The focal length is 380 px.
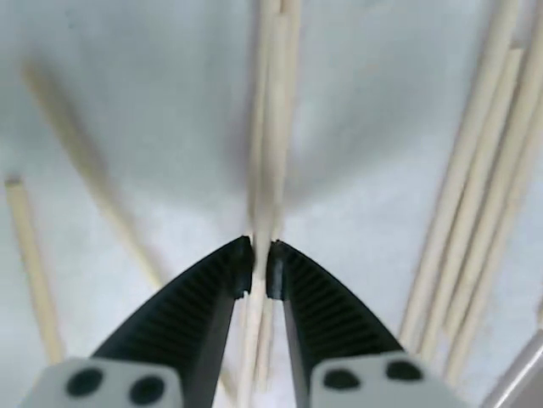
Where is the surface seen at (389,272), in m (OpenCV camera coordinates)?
(0.041, 0.026, 0.144)

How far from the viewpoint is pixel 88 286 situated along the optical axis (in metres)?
0.154

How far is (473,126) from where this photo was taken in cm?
11.7

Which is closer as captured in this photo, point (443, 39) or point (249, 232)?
point (443, 39)

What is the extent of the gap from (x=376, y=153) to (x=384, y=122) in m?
0.010

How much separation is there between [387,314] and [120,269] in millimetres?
107

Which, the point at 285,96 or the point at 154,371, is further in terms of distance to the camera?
the point at 285,96

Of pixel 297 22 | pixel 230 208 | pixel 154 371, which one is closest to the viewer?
pixel 154 371

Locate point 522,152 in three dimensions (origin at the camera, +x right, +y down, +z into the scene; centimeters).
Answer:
(7.6, -1.6, 12.0)

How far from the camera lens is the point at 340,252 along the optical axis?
14.1 centimetres

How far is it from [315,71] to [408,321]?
0.104 metres

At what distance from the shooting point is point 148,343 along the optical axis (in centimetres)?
8.6

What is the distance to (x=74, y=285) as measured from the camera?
15.4 centimetres

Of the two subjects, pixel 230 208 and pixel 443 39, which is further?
pixel 230 208

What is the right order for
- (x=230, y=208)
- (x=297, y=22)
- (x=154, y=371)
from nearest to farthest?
(x=154, y=371) → (x=297, y=22) → (x=230, y=208)

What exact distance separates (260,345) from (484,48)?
13.1cm

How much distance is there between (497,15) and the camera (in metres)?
0.104

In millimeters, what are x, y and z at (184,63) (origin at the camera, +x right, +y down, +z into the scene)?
(-28, -41, 113)

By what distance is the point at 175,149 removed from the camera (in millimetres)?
126

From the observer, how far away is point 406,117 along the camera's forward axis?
0.385 ft

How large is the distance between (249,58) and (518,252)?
0.375ft

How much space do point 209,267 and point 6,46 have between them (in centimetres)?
8.9

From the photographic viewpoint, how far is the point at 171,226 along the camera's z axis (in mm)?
140
